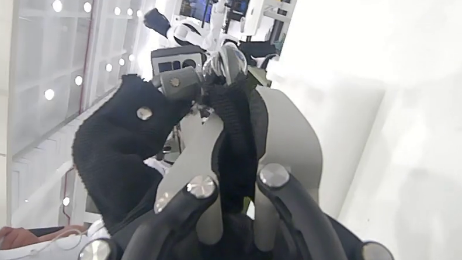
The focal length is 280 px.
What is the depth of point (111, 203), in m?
0.105
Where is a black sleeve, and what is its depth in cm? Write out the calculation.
Location: (113, 144)
Endpoints: (98, 209), (148, 82)
Span in pixels = sqrt((148 - 98)^2 + (209 - 82)^2) = 136 px
Physical span: about 5.3 cm
Distance = focal length * physical span / span in pixels = 280 * 5.3 / 136 = 10.9 cm
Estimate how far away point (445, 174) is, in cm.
17.4
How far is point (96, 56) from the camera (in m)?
6.034
